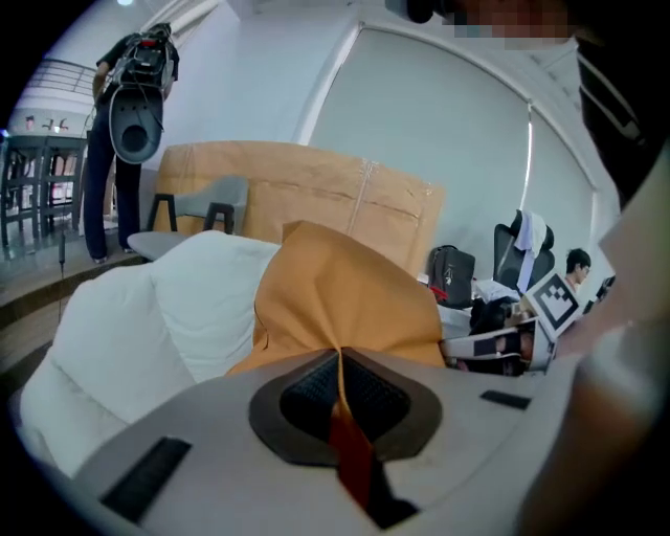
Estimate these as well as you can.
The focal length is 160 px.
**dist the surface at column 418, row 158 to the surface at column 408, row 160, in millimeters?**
69

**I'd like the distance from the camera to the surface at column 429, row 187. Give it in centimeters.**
67.9

